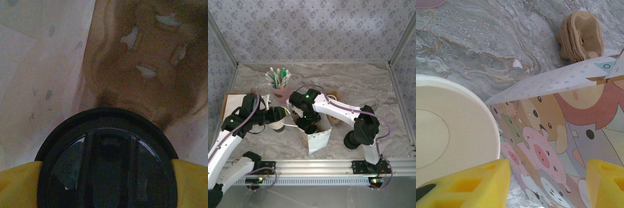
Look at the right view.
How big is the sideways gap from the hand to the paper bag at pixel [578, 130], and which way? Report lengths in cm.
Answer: 2.1 centimetres to the right
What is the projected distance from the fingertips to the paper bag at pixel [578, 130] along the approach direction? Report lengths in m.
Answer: 0.030 metres
